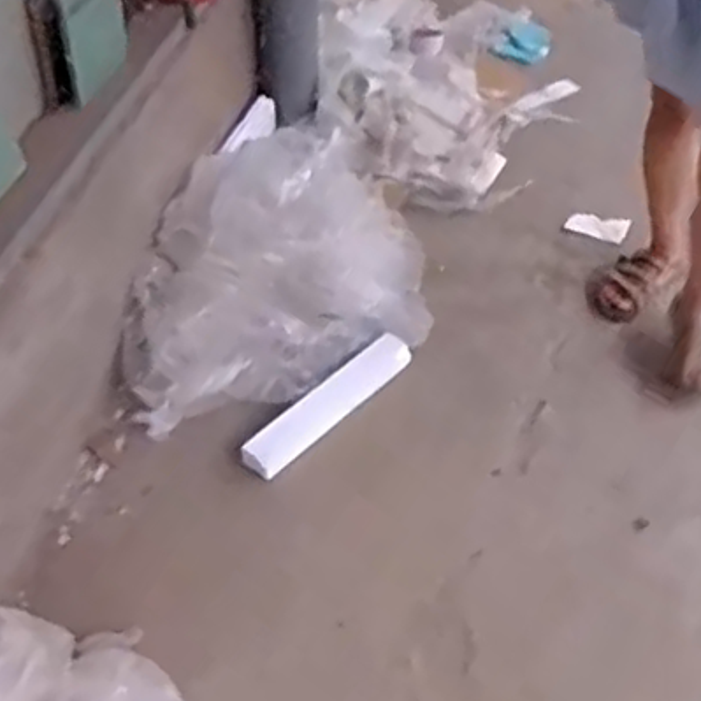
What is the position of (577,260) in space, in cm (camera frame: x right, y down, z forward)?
(48.8, -19.2, 217.0)

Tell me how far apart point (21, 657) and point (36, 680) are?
42mm

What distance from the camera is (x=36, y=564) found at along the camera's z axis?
1.645 m

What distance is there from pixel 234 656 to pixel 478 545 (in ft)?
1.370

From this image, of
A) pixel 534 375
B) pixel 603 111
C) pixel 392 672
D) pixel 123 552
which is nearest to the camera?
pixel 392 672

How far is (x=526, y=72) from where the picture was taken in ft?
8.814

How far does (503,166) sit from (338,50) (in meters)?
0.500

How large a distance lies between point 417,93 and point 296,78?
0.993 ft

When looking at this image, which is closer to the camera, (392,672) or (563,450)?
(392,672)

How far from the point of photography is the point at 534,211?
7.438 feet

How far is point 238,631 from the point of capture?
157.6 cm

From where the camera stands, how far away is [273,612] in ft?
5.202

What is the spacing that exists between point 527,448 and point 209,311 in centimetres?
61.2

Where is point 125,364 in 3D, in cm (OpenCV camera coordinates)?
(-39.7, 2.6, 181.0)

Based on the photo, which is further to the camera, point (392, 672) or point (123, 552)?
point (123, 552)

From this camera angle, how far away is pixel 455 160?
7.665 feet

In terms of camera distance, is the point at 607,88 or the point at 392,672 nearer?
the point at 392,672

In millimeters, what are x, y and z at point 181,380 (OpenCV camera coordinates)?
(-299, 54, 1812)

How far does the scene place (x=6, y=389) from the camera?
146.3cm

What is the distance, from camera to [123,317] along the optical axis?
5.904 feet

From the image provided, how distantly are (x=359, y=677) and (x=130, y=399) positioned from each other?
66.9cm

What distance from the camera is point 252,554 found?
1.660 metres

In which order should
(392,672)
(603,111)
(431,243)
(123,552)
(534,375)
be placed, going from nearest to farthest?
1. (392,672)
2. (123,552)
3. (534,375)
4. (431,243)
5. (603,111)
